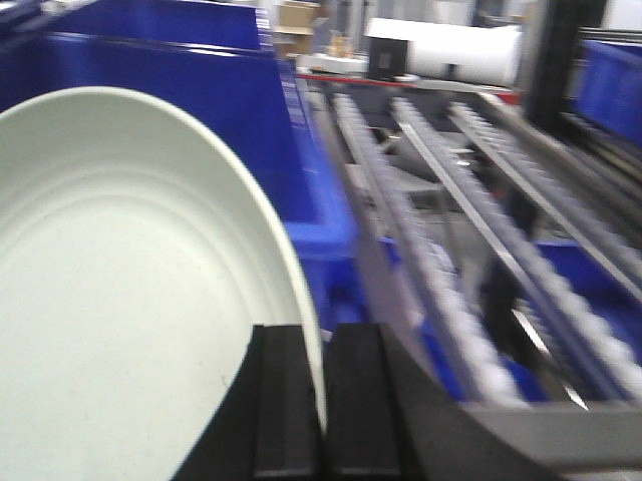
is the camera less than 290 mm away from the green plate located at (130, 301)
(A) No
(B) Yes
(B) Yes
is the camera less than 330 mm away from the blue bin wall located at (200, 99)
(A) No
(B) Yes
(A) No
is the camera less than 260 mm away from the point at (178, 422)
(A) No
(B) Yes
(B) Yes
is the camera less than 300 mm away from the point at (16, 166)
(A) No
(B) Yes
(B) Yes
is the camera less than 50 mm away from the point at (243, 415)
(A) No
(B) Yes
(A) No
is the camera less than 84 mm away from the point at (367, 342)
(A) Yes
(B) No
(B) No
